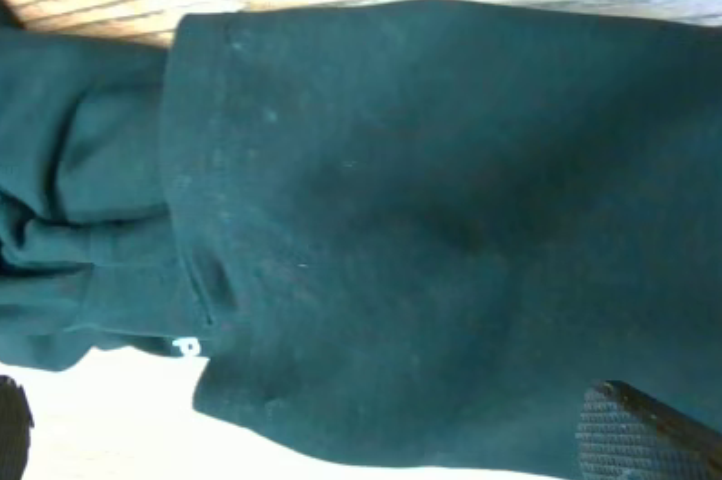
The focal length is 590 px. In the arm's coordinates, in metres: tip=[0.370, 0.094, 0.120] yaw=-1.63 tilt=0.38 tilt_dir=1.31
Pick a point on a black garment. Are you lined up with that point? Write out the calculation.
Black garment: pixel (492, 196)
Spot straight below the gripper: (421, 206)
Gap right in the picture: about 0.020 m
Gap up in the picture: about 0.004 m
Picture right, in the arm's axes = (cos(yaw), sin(yaw)) = (cos(-1.63), sin(-1.63)) = (-0.059, -0.998)
Picture up, in the arm's axes = (-sin(yaw), cos(yaw)) = (0.998, -0.059)
Move = gap right * picture right + gap up * picture up = 0.020 * (-0.059, -0.998) + 0.004 * (0.998, -0.059) = (0.003, -0.020) m
Goal = tip + move = (0.370, 0.094) + (0.003, -0.020) = (0.373, 0.074) m
Length of the move = sqrt(0.003^2 + (-0.020)^2) = 0.02022 m
Lined up (within 0.02 m)? 0.02022 >= 0.02, so no
